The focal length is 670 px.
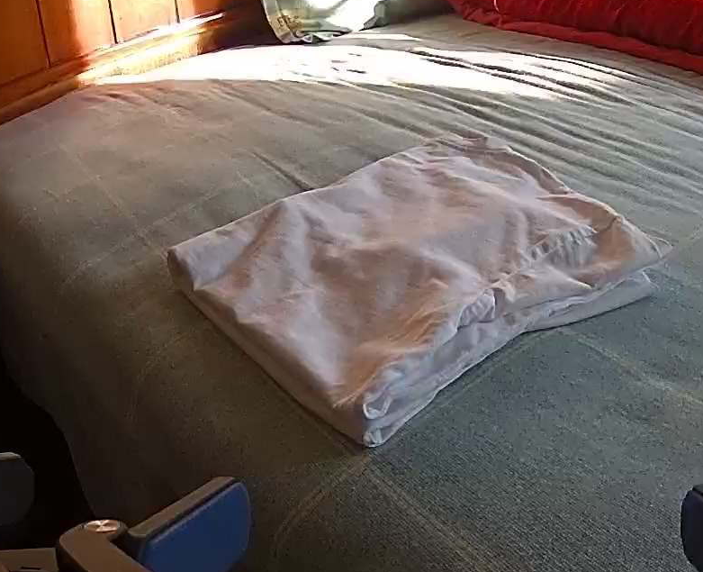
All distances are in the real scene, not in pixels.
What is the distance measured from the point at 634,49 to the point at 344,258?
745 millimetres

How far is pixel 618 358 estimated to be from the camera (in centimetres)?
34.8

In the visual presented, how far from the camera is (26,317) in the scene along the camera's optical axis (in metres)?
0.574

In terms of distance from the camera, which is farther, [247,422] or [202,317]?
[202,317]

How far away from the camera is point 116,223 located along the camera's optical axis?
558mm

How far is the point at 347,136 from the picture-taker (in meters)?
0.657

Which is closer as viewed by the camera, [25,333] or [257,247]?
[257,247]

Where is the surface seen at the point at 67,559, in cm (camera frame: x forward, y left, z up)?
(7.9, 3.9, -3.5)

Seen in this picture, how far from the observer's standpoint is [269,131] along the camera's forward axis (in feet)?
2.262

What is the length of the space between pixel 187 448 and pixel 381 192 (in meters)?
0.245

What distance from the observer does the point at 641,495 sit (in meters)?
0.267

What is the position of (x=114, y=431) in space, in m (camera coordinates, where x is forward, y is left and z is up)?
(0.435, 0.166, -0.095)

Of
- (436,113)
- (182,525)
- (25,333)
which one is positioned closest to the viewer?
(182,525)

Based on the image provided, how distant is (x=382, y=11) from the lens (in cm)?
120.8

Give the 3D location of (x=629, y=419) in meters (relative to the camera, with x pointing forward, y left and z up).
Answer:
(0.308, -0.137, -0.066)

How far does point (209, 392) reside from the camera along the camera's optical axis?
14.62 inches

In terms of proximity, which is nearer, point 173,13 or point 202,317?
point 202,317

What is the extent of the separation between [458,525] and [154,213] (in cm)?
39.5

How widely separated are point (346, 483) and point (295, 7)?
3.300ft

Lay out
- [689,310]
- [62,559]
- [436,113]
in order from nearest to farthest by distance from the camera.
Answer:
[62,559], [689,310], [436,113]

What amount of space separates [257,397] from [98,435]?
19.2 centimetres

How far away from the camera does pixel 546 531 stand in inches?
10.28

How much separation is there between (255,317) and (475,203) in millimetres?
176
